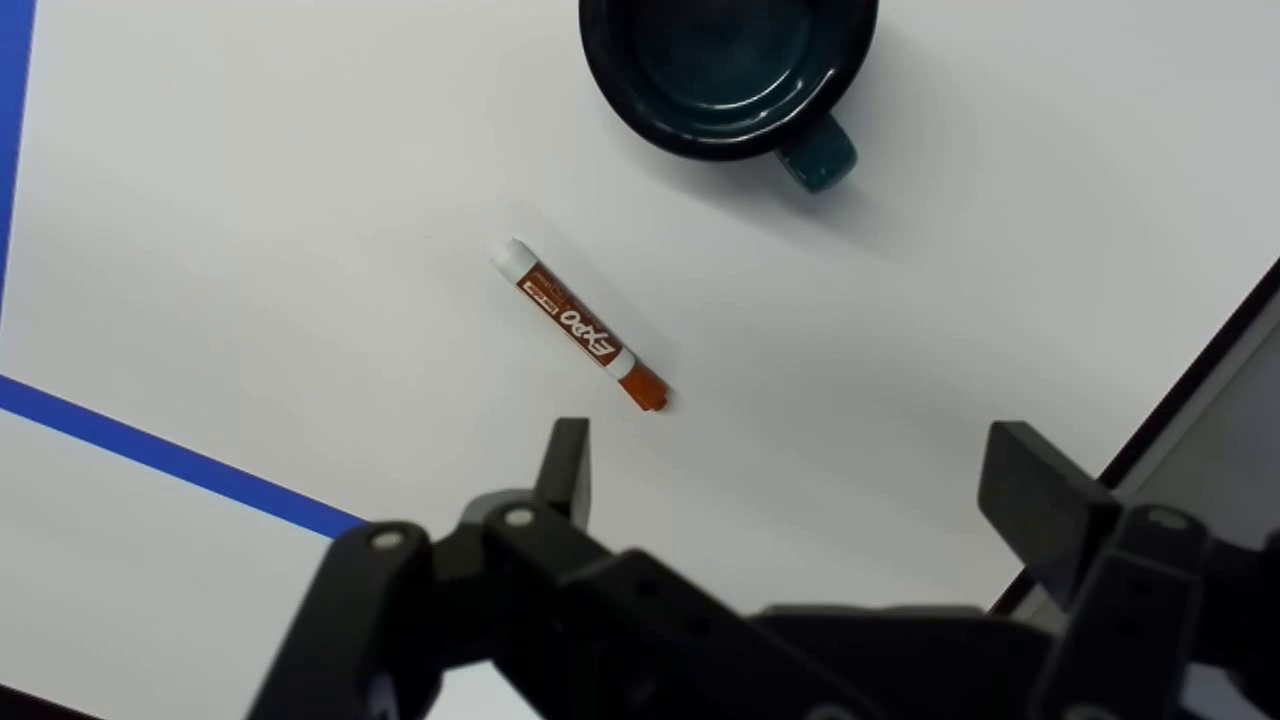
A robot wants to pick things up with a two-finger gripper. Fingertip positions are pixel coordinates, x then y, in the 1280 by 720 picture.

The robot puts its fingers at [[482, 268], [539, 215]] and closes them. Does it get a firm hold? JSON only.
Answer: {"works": false, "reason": "slips"}

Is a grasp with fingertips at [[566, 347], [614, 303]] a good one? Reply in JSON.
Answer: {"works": true}

